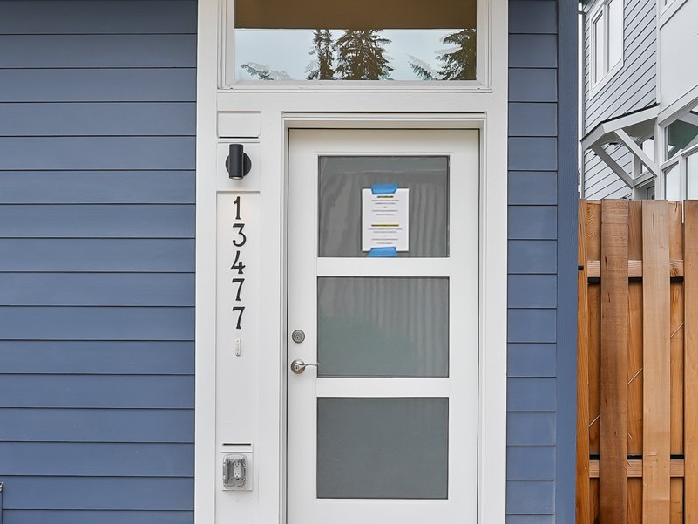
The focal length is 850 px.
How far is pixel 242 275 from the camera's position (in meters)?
3.56

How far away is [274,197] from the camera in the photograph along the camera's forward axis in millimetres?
3567

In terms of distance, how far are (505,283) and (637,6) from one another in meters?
6.89

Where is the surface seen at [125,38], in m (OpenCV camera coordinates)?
(-0.94, -0.94, 3.68)

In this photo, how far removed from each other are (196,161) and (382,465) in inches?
59.7

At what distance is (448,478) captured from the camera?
141 inches

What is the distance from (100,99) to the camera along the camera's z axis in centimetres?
366

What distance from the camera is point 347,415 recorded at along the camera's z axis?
362cm

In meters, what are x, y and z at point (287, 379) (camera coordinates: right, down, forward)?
(-0.26, 0.51, 3.62)

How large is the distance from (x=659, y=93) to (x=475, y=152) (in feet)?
18.1

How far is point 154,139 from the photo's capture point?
11.9 ft

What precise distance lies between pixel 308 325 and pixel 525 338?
922 mm

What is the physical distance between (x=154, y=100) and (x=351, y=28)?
890 mm

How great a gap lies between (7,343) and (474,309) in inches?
78.5

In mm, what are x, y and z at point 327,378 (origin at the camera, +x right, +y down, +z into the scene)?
(-89, 509, 3625)

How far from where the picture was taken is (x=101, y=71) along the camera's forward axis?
12.0ft

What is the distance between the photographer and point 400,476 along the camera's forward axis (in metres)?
3.60

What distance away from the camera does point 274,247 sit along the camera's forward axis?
3546mm
